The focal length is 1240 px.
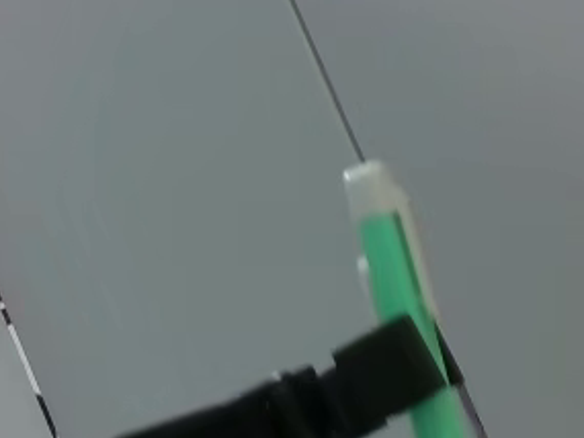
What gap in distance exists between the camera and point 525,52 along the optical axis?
1.936ft

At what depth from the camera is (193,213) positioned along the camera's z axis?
0.787 metres

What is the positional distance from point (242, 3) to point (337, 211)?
13.1 centimetres

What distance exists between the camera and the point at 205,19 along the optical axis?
739 mm

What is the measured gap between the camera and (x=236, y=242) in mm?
764

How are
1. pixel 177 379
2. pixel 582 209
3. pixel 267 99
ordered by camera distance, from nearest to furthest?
pixel 582 209
pixel 267 99
pixel 177 379

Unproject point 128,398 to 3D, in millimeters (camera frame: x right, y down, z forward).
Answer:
(-117, 128, 878)

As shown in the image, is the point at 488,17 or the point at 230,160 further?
the point at 230,160

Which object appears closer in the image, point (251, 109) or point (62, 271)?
point (251, 109)

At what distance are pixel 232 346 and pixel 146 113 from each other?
0.159 meters

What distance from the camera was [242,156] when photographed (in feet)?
2.439

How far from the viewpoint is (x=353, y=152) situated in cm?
68.1

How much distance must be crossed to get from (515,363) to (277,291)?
0.172 meters

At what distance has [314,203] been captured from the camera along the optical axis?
711mm

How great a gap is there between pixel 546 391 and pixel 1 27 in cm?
47.8

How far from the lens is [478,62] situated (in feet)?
2.002

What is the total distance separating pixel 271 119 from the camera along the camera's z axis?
2.362 feet

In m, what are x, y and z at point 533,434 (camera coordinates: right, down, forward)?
(0.125, 0.112, 0.634)

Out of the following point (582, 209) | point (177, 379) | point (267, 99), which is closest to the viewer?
point (582, 209)

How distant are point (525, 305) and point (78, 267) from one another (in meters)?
0.378

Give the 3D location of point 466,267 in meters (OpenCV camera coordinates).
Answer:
(0.091, 0.025, 0.642)

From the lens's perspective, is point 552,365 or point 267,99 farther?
point 267,99

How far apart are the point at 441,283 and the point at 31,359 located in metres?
0.418
